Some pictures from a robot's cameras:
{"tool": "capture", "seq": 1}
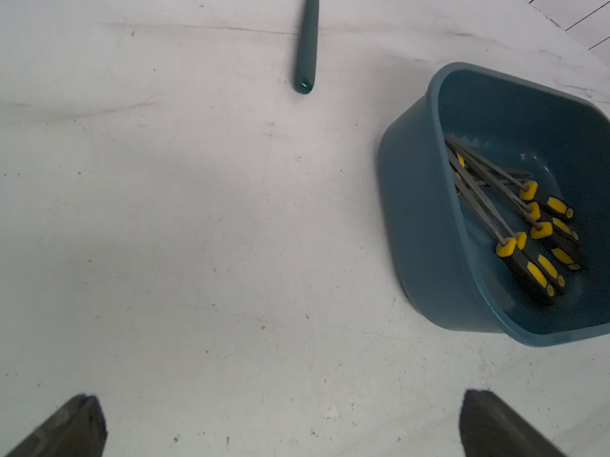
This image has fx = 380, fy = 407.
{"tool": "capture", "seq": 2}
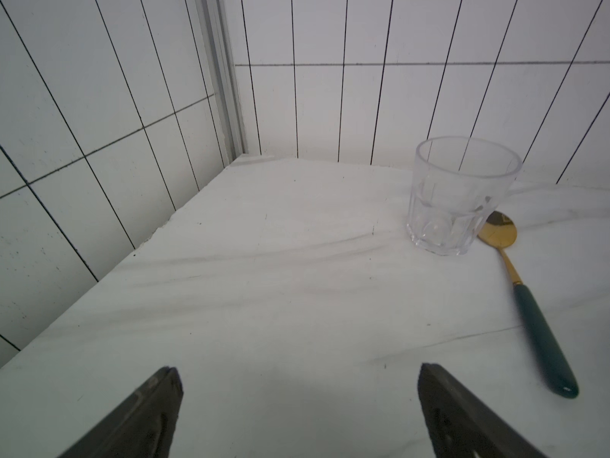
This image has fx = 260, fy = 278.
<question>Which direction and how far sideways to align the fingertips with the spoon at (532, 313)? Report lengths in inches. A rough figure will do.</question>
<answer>The left-right offset of the spoon at (532, 313) with respect to the end effector is 7 inches to the right.</answer>
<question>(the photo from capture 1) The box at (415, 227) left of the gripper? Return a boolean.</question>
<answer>False</answer>
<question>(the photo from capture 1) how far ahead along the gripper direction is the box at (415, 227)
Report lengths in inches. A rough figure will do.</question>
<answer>The approach depth from the fingertips to the box at (415, 227) is about 5 inches.</answer>
